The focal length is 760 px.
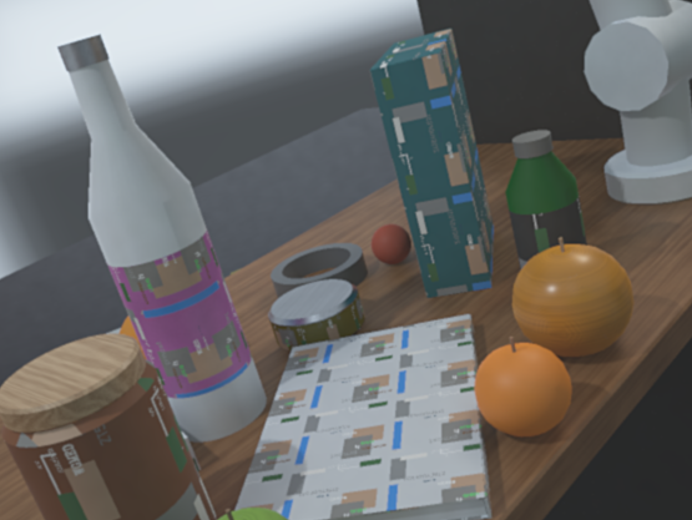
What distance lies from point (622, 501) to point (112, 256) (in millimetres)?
1069

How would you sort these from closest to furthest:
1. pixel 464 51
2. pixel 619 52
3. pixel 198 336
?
pixel 198 336 → pixel 619 52 → pixel 464 51

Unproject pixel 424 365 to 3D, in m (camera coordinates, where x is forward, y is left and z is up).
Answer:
(0.570, -0.059, -0.079)

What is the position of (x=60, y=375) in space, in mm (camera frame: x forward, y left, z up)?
(421, 158, -64)

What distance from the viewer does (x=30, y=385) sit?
419 millimetres

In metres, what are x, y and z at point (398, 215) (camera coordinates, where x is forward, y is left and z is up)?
(0.963, -0.066, 0.056)

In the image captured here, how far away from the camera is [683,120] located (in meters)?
0.759

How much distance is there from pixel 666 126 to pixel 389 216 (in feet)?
1.129

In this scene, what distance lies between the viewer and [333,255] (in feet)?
2.773

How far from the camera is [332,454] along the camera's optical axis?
0.497 metres

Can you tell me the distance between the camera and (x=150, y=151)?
532 millimetres

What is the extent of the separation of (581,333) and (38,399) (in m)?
0.342

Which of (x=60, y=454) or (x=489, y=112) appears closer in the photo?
(x=60, y=454)

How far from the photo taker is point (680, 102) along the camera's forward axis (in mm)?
752

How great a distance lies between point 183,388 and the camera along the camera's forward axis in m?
0.566

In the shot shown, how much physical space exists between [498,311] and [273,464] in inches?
9.80

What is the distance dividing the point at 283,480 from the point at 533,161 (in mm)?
312

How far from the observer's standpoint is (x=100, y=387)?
39.9 centimetres

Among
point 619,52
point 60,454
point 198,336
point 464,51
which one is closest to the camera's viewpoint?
point 60,454

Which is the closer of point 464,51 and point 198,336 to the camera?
point 198,336

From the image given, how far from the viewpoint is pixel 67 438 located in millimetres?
393
